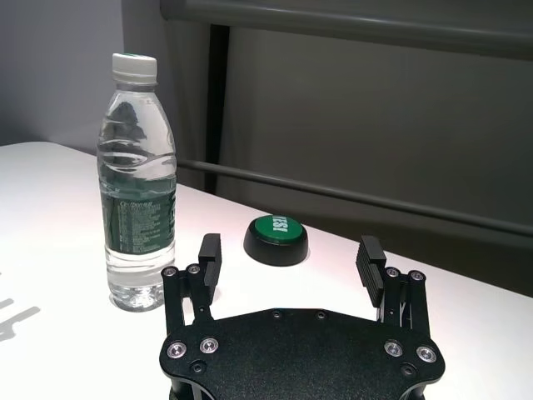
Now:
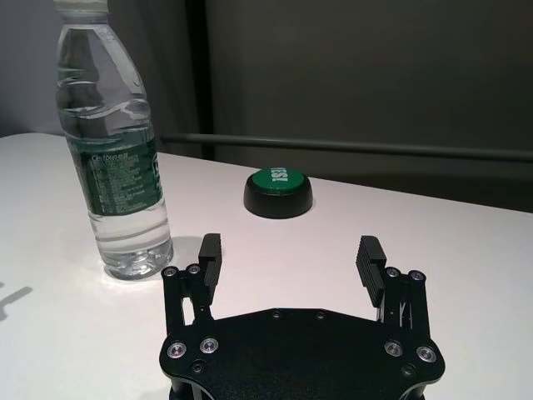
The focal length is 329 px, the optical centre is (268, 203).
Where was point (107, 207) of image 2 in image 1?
[125, 246]
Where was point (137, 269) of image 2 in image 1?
[141, 302]
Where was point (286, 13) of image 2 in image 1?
[302, 64]
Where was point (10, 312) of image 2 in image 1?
[18, 331]
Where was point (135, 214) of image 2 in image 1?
[148, 254]
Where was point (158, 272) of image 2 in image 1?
[159, 307]
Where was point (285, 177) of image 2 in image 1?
[285, 228]
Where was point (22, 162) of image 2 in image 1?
[37, 173]
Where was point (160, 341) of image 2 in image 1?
[156, 377]
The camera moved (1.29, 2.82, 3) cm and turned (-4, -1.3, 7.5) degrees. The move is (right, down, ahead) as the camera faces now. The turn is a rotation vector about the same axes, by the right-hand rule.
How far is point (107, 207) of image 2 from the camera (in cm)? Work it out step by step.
Same point in image 1: (125, 246)
Lens distortion: small
Without the rotation = (125, 246) rotated by (4, 1.3, -7.5) degrees = (140, 240)
Shift in x = 140 - 107 = 33 px
Pixels from centre = 140 - 268 = -128 px
Depth = (focal length · move right - pixels from centre · move ahead) / shift = (329 · 1.29 - (-128) · 3) / 33 = (424.41 - (-384)) / 33 = 808.41 / 33 = 24.5 cm
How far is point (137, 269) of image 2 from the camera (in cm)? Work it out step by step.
Same point in image 1: (141, 302)
Lens distortion: small
Without the rotation = (141, 302) rotated by (4, 1.3, -7.5) degrees = (164, 292)
Shift in x = 164 - 137 = 27 px
Pixels from centre = 164 - 268 = -104 px
Depth = (focal length · move right - pixels from centre · move ahead) / shift = (329 · 1.29 - (-104) · 3) / 27 = (424.41 - (-312)) / 27 = 736.41 / 27 = 27.3 cm
